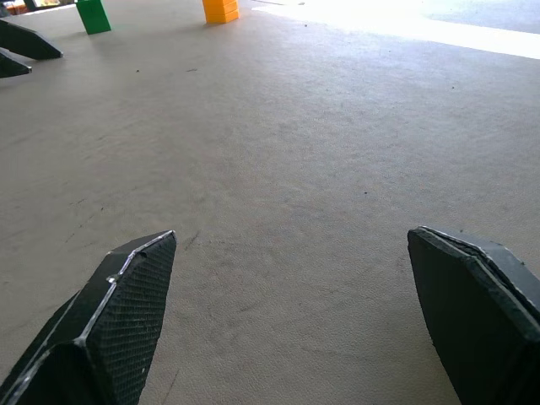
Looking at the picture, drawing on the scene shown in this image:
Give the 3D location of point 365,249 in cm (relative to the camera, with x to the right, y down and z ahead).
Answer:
(3.6, 1.7, 11.9)

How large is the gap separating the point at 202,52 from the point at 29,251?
0.250 meters

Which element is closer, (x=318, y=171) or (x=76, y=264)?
(x=76, y=264)

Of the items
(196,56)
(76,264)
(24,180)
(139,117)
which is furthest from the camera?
(196,56)

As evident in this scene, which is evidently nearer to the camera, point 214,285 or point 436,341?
point 436,341

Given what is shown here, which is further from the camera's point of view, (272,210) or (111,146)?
(111,146)

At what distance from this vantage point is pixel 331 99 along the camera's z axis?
0.213 metres

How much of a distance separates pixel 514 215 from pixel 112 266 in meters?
0.135

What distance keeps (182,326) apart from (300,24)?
349mm

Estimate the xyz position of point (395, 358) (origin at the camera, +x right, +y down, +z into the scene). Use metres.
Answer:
(0.035, 0.042, 0.088)

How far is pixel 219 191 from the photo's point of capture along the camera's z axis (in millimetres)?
154

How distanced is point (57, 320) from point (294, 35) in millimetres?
335

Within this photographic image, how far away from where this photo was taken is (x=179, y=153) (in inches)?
7.24

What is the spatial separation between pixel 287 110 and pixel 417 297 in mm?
139

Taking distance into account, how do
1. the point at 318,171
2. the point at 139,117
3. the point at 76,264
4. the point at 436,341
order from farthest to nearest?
the point at 139,117 > the point at 318,171 > the point at 76,264 > the point at 436,341

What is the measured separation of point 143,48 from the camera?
0.357 meters

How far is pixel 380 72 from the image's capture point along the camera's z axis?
23.6 centimetres

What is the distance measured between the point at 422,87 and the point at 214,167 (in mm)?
144

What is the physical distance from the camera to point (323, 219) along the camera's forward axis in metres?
0.132

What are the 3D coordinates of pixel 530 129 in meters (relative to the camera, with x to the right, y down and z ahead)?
(0.132, -0.036, 0.162)

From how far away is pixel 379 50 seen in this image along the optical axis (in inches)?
10.74

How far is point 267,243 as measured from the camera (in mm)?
127

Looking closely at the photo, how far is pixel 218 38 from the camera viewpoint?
0.353 metres
